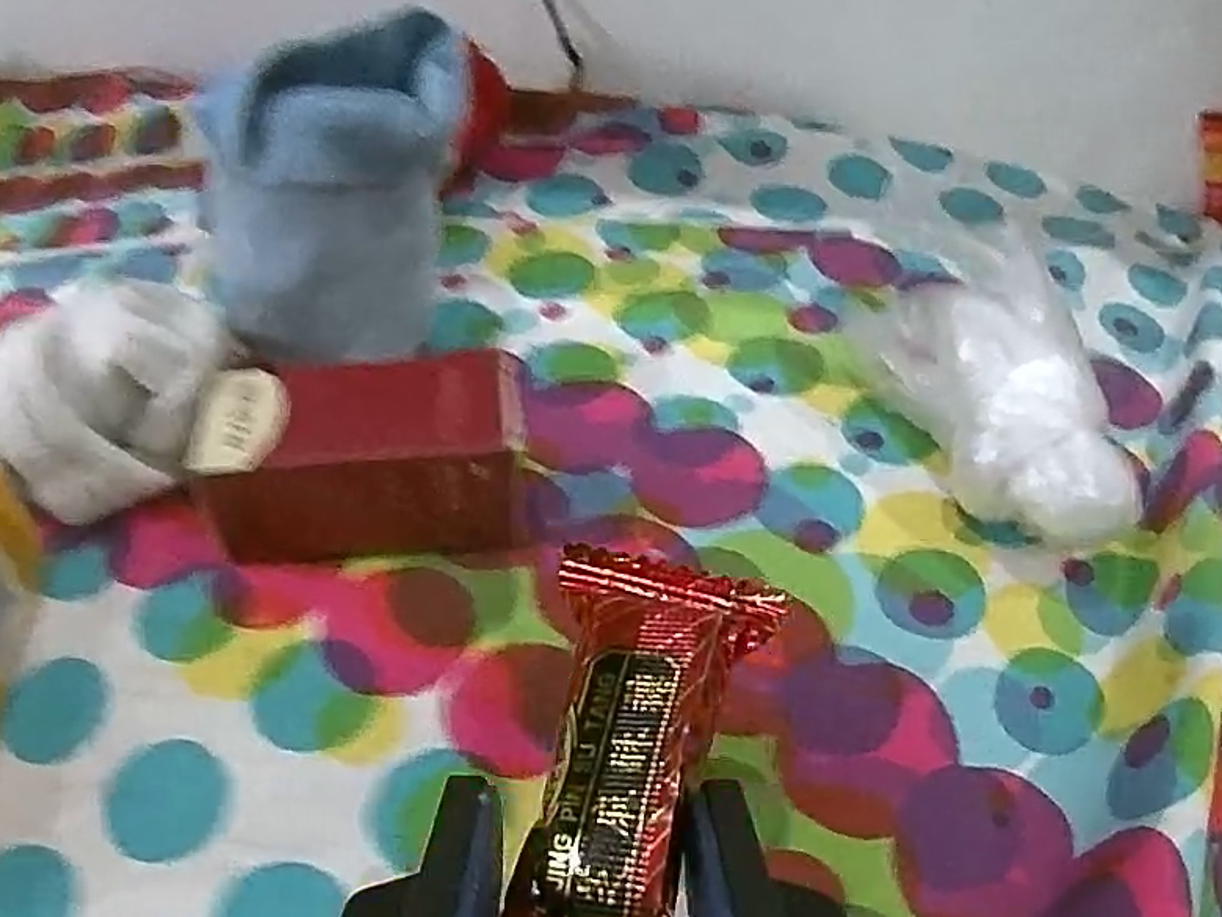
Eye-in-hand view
> In this wrist-camera image, is the blue sock at pixel (329, 221) closer to the camera than the red snack packet at pixel (619, 801) or farther from it?
Farther.
> Assuming the blue sock at pixel (329, 221) stays put, should the red snack packet at pixel (619, 801) be carried down or up in the picture to reach it?
Up.
> Would a person carrying the blue sock at pixel (329, 221) over to the white sock at pixel (94, 394) have to move it toward the right or the left side of the photo?
Left.
> Left or right: which way does the red snack packet at pixel (619, 801) travel to reach the dark red box at pixel (368, 456) in this shot?
Left.
> To be at the white sock at pixel (94, 394), must the red snack packet at pixel (619, 801) go farther from the camera or closer to it?
Farther.
> How does the red snack packet at pixel (619, 801) compare with the dark red box at pixel (368, 456) in distance from the camera? Answer closer or farther.
Closer.
> Answer up or down. In the frame, which way is the dark red box at pixel (368, 456) from the red snack packet at pixel (619, 801)?
Up.
